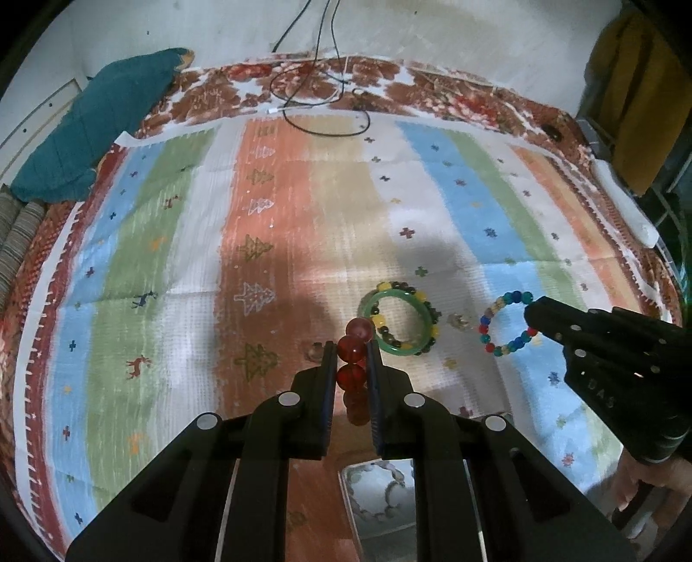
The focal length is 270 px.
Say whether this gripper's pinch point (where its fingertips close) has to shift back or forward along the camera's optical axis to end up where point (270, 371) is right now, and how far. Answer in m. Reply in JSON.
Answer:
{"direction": "forward", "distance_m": 0.095}

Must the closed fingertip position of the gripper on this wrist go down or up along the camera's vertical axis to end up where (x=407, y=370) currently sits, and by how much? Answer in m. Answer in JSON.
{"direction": "down", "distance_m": 0.049}

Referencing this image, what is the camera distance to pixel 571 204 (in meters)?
0.482

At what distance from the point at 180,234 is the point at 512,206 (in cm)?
54.1

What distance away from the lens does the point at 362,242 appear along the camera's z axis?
1.044 feet

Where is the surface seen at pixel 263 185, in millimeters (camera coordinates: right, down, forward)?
(-124, -143, 348)

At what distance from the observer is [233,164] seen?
368mm

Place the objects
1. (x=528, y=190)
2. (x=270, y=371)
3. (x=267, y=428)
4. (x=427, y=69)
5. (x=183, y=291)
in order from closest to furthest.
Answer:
(x=267, y=428) < (x=270, y=371) < (x=183, y=291) < (x=528, y=190) < (x=427, y=69)

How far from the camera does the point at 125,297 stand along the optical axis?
23.6cm

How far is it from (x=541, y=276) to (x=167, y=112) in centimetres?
88.5

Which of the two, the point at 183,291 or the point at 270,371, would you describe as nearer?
the point at 270,371

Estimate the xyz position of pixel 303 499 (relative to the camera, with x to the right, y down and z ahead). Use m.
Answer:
(-0.040, 0.179, 0.168)

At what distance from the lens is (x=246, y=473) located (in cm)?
4.6

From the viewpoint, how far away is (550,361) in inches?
10.27

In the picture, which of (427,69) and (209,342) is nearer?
(209,342)

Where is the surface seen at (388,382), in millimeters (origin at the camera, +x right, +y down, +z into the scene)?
(13, 34, 87)

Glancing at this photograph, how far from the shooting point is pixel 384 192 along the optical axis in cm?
37.1

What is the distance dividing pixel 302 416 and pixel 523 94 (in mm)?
1274

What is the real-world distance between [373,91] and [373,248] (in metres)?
0.535

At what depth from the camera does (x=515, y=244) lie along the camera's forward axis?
356 millimetres

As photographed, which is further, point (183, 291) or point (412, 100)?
point (412, 100)

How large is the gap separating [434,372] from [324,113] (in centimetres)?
53.1

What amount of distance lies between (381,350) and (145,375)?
0.247 m

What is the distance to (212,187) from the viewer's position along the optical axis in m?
0.337

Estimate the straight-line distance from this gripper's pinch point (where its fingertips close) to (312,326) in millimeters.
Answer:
132

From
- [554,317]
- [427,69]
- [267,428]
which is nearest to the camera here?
[267,428]

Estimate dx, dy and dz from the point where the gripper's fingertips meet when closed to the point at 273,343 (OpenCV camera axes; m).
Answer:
(-0.072, 0.020, 0.111)
